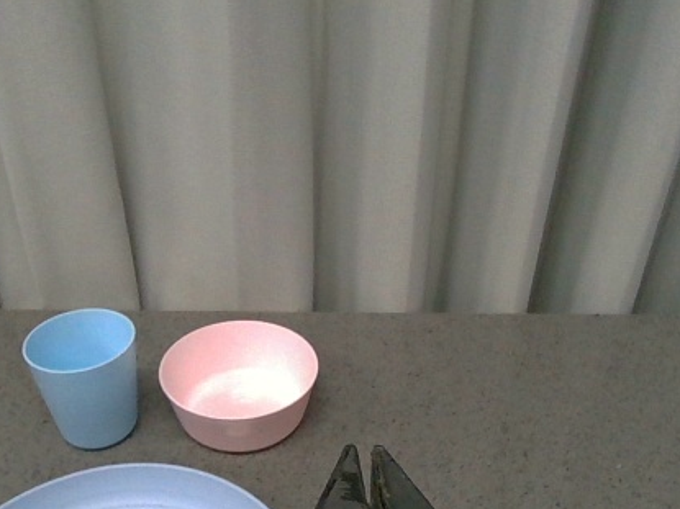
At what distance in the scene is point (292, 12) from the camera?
0.52 metres

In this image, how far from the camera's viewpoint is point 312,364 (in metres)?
0.49

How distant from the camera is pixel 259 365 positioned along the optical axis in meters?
0.54

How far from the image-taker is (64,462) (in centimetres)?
44.6

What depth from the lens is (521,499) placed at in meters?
0.43

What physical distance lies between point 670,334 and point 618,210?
0.425 feet

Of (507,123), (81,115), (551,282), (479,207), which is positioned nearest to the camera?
(81,115)

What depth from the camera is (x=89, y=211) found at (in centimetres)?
57.4

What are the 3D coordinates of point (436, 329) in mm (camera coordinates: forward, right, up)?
(625, 91, -72)

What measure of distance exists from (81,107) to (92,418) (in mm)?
253

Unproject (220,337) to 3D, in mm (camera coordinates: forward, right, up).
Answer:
(531, -99, -69)

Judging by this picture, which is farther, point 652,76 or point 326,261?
point 326,261

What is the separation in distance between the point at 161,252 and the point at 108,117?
134mm

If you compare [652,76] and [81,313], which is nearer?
[81,313]

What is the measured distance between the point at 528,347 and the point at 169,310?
1.139 ft

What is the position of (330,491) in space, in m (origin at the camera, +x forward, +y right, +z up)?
(0.084, -0.001, -0.032)

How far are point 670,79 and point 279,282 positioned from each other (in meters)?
0.37

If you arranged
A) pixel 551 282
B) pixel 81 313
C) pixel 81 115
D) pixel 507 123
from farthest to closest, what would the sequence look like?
pixel 551 282, pixel 507 123, pixel 81 115, pixel 81 313

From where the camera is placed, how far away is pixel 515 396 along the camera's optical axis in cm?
53.5

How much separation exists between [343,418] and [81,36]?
359 mm

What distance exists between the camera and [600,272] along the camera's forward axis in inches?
25.61

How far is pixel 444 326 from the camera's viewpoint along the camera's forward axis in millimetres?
631

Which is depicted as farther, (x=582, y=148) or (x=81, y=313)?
(x=582, y=148)
